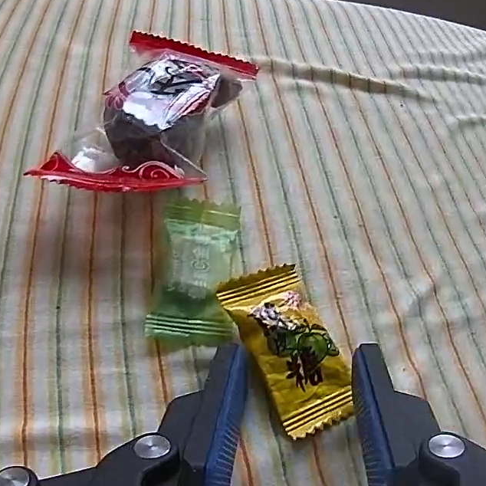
### The gold foil snack packet seen at 305,371, length end to end?
About 0.046 m.

### camera to the small green packet seen at 198,236 distance pls
About 0.138 m.

### Estimate the camera's range to the red-edged dark snack seen at 147,136.
About 0.130 m.

### depth of the gold foil snack packet seen at 305,371
About 0.115 m.

### How wide does the gold foil snack packet seen at 305,371 measure?
About 0.020 m.

### I'm curious how wide the small green packet seen at 198,236 is.
About 0.021 m.

